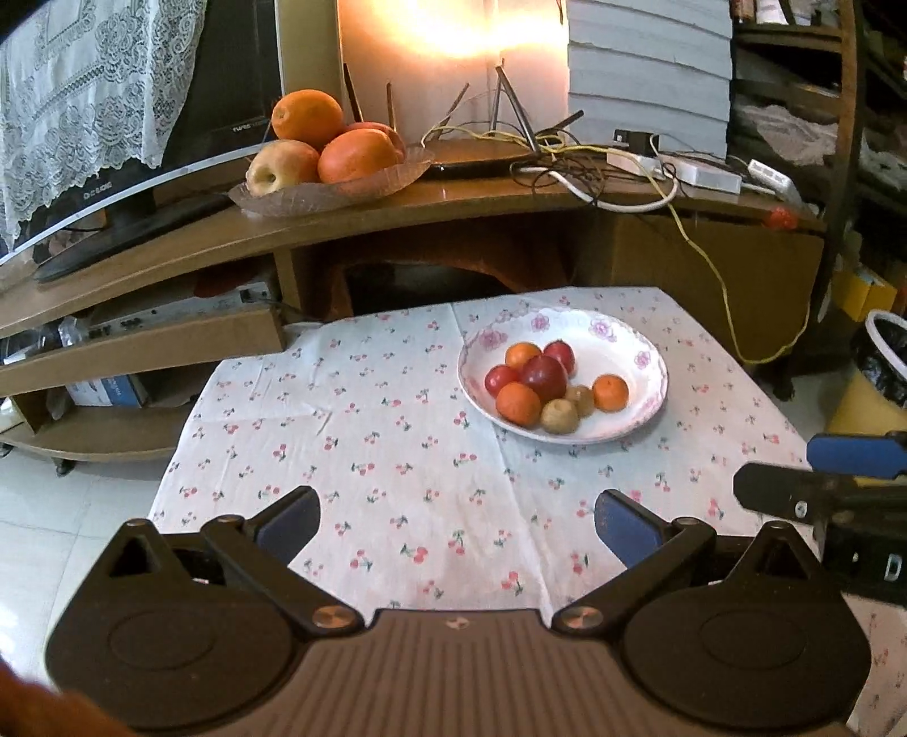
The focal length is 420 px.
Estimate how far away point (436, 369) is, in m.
0.41
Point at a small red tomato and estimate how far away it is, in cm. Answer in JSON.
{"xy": [559, 349], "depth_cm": 36.8}
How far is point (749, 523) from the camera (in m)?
0.24
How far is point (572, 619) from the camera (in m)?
0.06
